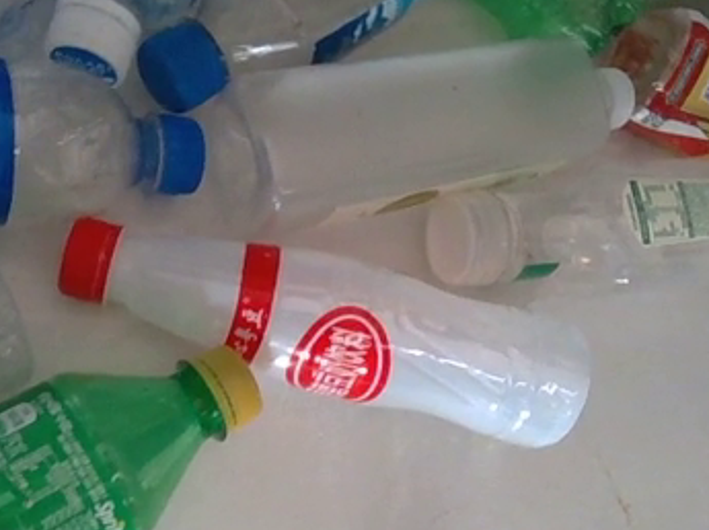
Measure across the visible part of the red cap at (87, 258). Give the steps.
Physical size: about 2.8 cm
Opposite edges: (77, 298), (98, 221)
Size in pixels = sqrt((98 - 77)^2 + (298 - 221)^2) = 80 px
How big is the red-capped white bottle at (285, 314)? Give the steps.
Physical size: about 20.0 cm
Opposite edges: (65, 256), (586, 393)
Size in pixels = sqrt((586 - 65)^2 + (393 - 256)^2) = 539 px
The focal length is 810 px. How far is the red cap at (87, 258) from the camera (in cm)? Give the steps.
Depth = focal length * physical size / size in pixels = 810 * 2.8 / 80 = 28.4 cm
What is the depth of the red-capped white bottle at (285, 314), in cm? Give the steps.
Depth = focal length * physical size / size in pixels = 810 * 20.0 / 539 = 30.1 cm
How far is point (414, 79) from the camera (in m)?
0.32
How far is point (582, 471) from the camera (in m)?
0.39
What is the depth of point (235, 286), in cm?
28.8
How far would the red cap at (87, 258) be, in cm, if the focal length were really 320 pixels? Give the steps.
Depth = focal length * physical size / size in pixels = 320 * 2.8 / 80 = 11.2 cm
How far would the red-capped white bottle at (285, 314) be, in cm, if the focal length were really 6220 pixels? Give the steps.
Depth = focal length * physical size / size in pixels = 6220 * 20.0 / 539 = 230.8 cm
